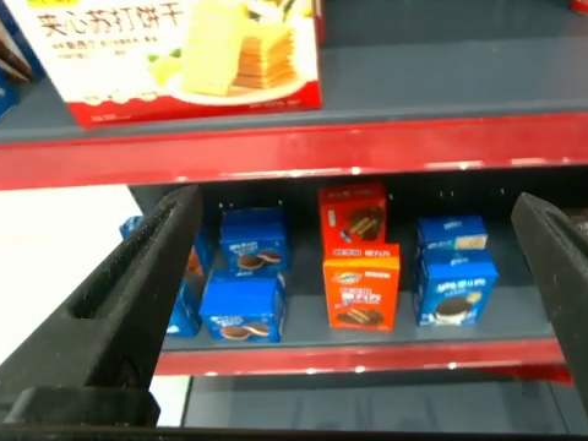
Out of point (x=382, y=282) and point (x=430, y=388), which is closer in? Point (x=382, y=282)
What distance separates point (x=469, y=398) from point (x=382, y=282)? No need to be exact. 0.56 m
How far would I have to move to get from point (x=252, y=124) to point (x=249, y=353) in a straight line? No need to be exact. 0.42 m
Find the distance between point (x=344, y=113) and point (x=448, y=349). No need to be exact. 0.46 m
